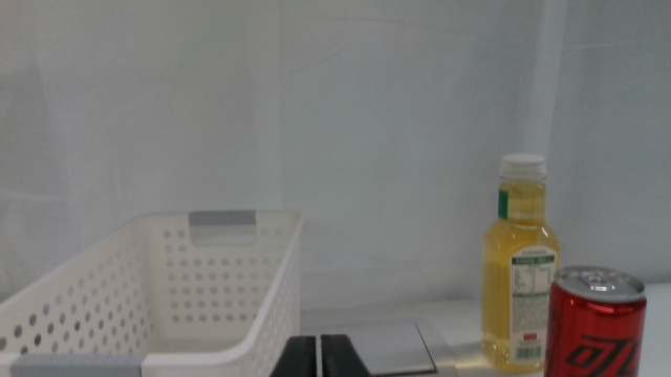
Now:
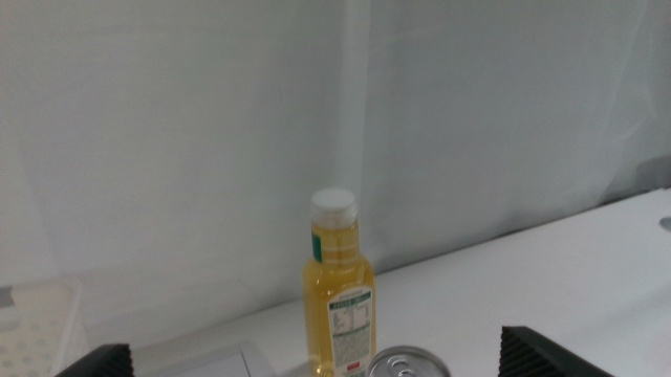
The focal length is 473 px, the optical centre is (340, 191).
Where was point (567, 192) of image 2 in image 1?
out of view
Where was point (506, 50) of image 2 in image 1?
out of view
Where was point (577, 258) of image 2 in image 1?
out of view
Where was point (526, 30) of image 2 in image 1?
out of view
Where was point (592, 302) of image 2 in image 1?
out of view
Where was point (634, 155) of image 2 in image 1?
out of view
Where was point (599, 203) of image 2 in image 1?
out of view
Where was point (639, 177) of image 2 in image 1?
out of view
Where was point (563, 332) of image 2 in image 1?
out of view
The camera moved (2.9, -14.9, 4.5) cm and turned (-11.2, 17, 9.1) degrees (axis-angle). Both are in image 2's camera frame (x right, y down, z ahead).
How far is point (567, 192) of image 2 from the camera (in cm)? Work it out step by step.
Same point in image 1: out of view, so can't triangulate
Depth by eye ≈ 68.7 cm
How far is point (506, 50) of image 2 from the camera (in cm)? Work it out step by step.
Same point in image 1: out of view, so can't triangulate
Depth by eye ≈ 51.9 cm
